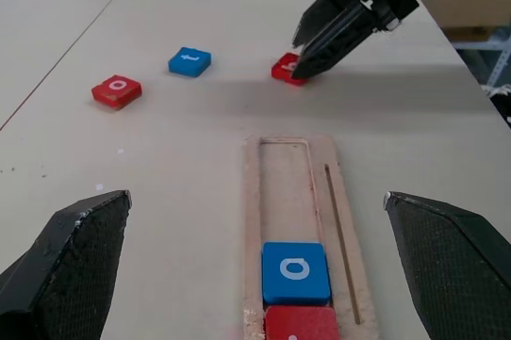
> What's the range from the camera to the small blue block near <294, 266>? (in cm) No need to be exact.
Approx. 18 cm.
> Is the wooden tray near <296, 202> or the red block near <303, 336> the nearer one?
The red block.
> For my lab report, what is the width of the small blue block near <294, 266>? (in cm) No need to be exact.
Approx. 3 cm.
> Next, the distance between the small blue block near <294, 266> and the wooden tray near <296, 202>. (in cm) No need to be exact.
Approx. 5 cm.
